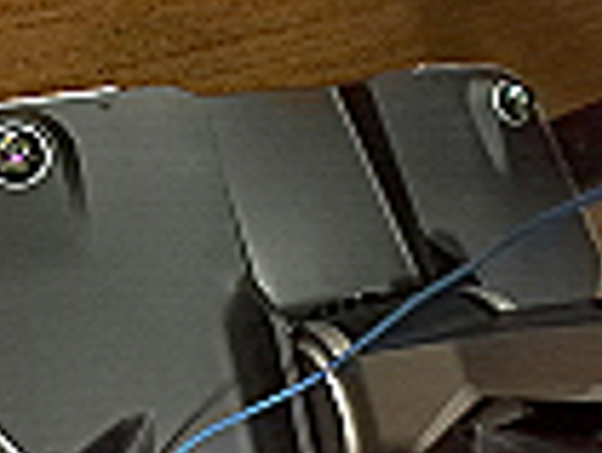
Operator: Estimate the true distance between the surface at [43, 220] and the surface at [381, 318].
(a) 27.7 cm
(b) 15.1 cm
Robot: a
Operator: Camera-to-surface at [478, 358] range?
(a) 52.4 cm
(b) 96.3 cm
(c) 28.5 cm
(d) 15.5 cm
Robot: c
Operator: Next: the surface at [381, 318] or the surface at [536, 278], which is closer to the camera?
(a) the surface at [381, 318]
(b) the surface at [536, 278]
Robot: a
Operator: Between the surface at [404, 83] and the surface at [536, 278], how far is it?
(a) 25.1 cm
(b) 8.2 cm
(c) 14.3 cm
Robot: a
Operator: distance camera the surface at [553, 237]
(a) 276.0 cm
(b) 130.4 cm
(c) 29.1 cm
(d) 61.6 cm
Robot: d
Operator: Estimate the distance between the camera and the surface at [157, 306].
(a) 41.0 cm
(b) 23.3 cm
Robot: a
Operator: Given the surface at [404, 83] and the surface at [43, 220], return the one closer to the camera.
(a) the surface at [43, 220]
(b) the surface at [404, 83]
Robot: a
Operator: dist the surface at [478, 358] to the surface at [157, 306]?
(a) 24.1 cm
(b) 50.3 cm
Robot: a
